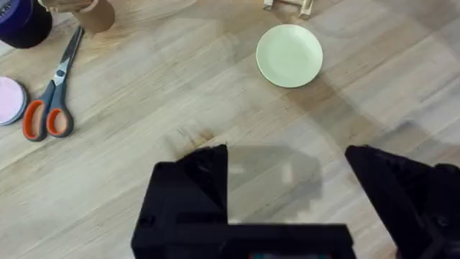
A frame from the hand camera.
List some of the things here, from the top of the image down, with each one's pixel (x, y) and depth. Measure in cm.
- dark blue container: [24, 24], 41.5 cm
- light green plate: [287, 55], 45.6 cm
- orange and gray scissors: [49, 114], 43.1 cm

